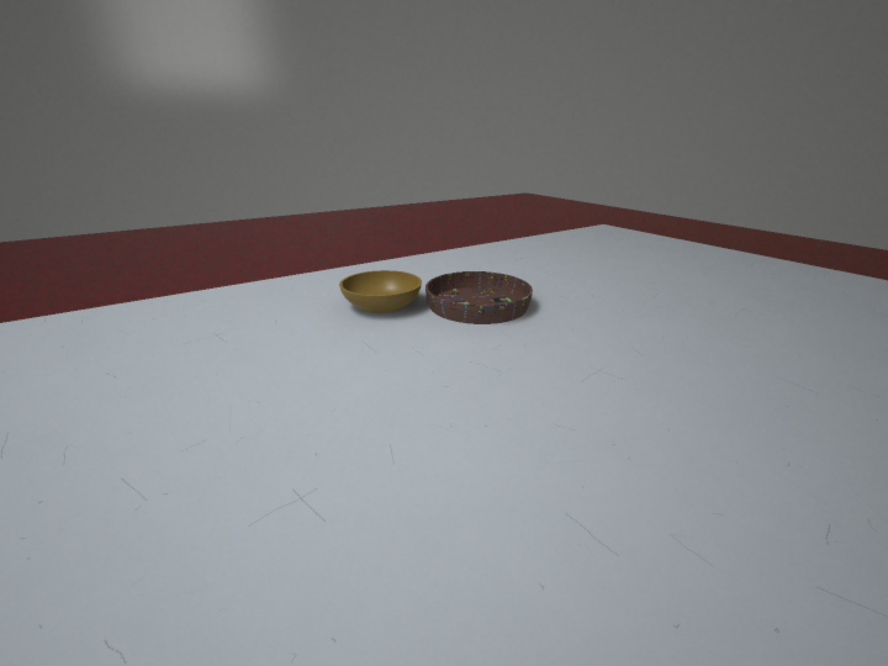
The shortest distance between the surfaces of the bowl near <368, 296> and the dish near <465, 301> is 0.5 cm.
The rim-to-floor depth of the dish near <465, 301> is 2.0 cm.
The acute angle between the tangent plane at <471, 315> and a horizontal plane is 79 deg.
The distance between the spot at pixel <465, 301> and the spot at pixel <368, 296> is 12.0 cm.
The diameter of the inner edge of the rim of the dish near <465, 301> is 11.6 cm.
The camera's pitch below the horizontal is 25 deg.
